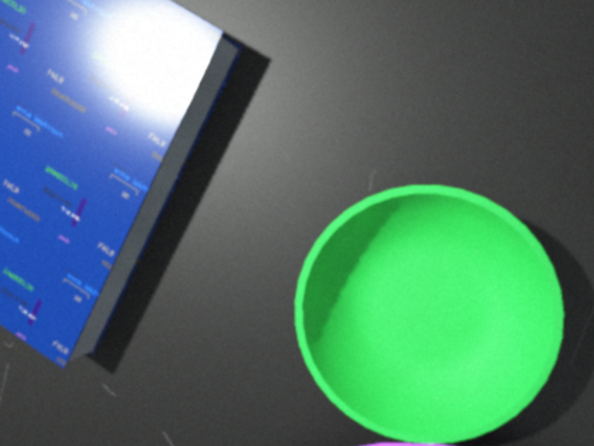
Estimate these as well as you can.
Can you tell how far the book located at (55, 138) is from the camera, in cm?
Approximately 23.2 centimetres.
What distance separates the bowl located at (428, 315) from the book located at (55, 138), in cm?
About 18.2 centimetres apart.
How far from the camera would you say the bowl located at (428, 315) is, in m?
It's about 0.202 metres away.
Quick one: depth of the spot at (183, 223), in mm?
Its depth is about 239 millimetres.
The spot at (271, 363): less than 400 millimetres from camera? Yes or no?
yes
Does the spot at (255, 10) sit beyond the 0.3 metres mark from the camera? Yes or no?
no
